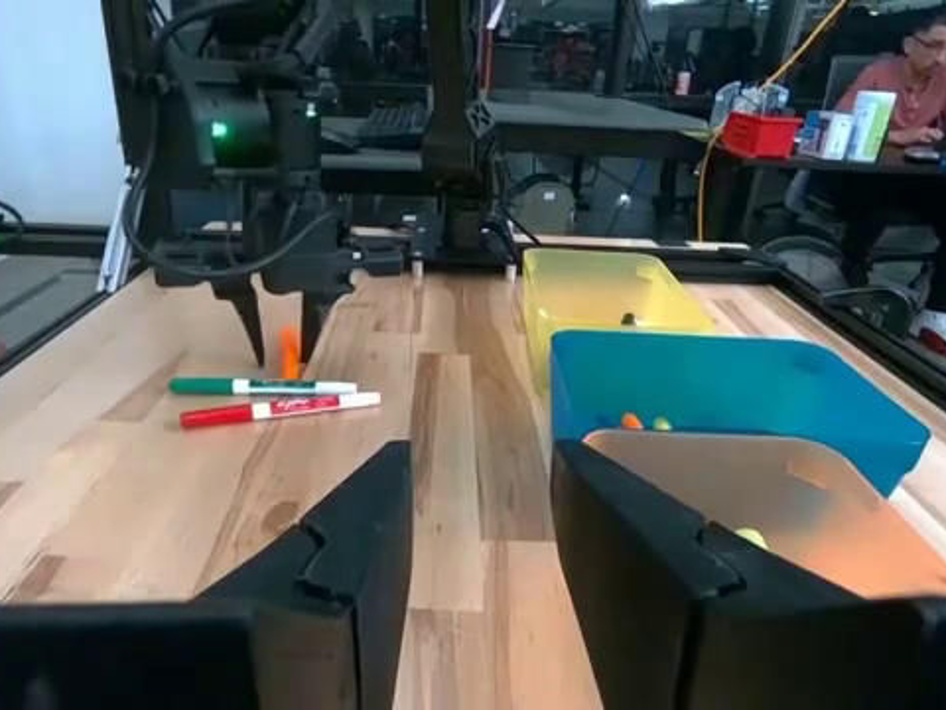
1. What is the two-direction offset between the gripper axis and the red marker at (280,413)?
left by 11.6cm / down by 14.0cm
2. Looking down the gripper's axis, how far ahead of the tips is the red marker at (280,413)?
30.7cm
